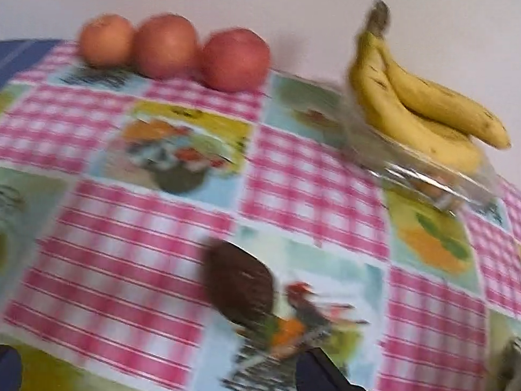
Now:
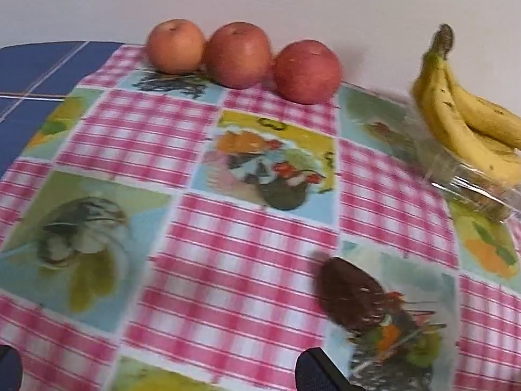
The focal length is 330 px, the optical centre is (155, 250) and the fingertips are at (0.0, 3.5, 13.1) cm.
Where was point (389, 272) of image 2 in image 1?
[296, 261]
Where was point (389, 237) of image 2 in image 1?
[299, 223]
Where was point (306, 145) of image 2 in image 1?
[219, 131]
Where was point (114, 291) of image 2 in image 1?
[2, 272]
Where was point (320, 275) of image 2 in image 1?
[206, 260]
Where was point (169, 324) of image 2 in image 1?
[46, 305]
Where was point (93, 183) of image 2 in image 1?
[3, 172]
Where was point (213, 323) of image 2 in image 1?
[87, 306]
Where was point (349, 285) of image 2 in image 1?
[230, 270]
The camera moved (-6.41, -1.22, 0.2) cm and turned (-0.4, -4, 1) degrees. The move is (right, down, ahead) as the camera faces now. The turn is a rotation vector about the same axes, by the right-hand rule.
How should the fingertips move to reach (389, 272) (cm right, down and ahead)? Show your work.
Same point in image 1: (296, 261)
Lens distortion: too large to triangulate
Depth: about 19.8 cm
Right of the camera: about 17.3 cm
Down from the camera: about 1.6 cm
From the fingertips = (right, down, depth) - fingertips = (17.3, 1.6, 19.8) - (0.0, 3.5, 13.1) = (17.3, -1.9, 6.7) cm
Between the fingers? no
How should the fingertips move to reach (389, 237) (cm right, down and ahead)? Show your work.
Same point in image 1: (299, 223)
Lens distortion: too large to triangulate
Depth: about 21.1 cm
Right of the camera: about 18.3 cm
Down from the camera: about -1.0 cm
From the fingertips = (right, down, depth) - fingertips = (18.3, -1.0, 21.1) - (0.0, 3.5, 13.1) = (18.3, -4.5, 8.0) cm
Between the fingers? no
